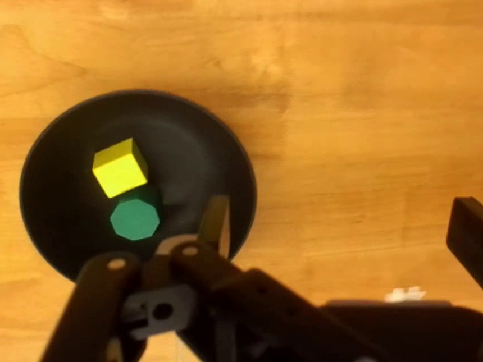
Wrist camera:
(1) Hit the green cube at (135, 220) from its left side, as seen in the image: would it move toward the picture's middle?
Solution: Yes.
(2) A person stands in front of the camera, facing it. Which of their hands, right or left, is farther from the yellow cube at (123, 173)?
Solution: Left.
